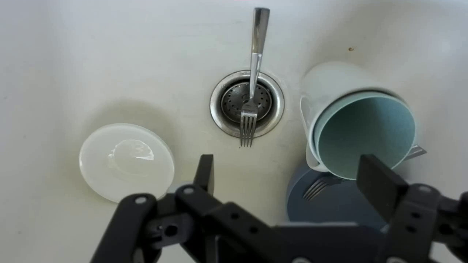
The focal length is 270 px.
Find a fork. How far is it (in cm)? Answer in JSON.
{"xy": [249, 112], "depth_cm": 41.4}
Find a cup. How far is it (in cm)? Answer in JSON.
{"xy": [358, 118], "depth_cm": 31.1}
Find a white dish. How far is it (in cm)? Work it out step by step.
Position in the image: (125, 154)
Edge pixels: (79, 166), (172, 157)
Size in pixels = sqrt((172 - 79)^2 + (166 - 157)^2) = 93 px
Physical size ≈ 13.9 cm
Depth = focal length * physical size / size in pixels = 270 * 13.9 / 93 = 40.4 cm
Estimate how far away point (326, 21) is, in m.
0.348
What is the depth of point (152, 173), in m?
0.425
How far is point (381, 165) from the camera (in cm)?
14.0
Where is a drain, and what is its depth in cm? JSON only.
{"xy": [229, 96], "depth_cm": 40.2}
